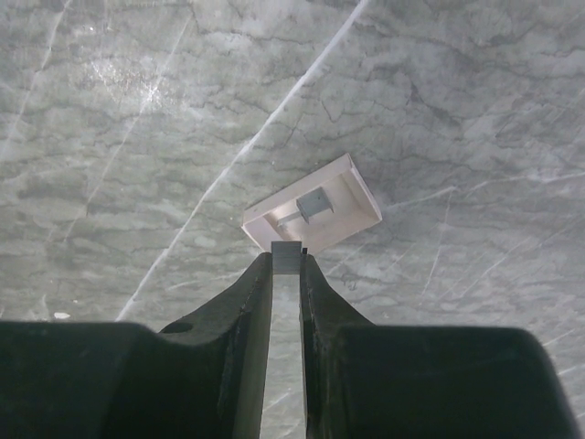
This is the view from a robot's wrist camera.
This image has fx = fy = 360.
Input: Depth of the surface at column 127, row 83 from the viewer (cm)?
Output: Approximately 13.0 centimetres.
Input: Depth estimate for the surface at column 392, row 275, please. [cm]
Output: Approximately 19.1 centimetres.
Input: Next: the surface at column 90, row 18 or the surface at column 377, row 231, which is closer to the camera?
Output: The surface at column 90, row 18.
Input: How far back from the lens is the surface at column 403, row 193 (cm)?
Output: Approximately 16.3 centimetres.
